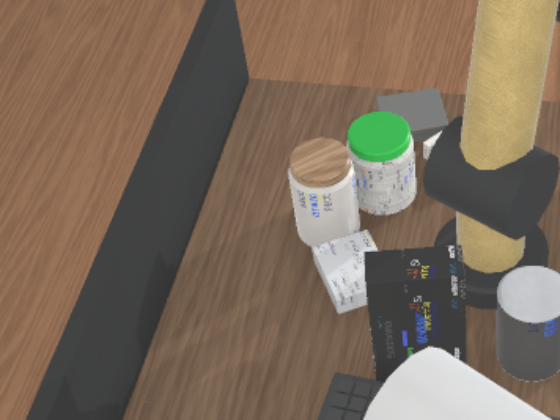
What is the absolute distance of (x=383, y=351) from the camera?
129.3 centimetres

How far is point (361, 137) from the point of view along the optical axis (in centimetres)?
144.2

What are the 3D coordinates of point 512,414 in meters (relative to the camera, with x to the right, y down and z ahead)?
(0.150, 0.132, 0.803)

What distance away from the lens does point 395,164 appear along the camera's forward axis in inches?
56.46

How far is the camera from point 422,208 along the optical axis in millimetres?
1498

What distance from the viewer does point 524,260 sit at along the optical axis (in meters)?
1.379

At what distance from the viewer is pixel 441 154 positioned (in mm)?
1295

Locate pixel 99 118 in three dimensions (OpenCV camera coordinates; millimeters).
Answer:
(-367, -186, 2623)

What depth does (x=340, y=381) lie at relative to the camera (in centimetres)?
132.1

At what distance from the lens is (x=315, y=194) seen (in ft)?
4.583

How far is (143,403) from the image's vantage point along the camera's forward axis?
135.5cm
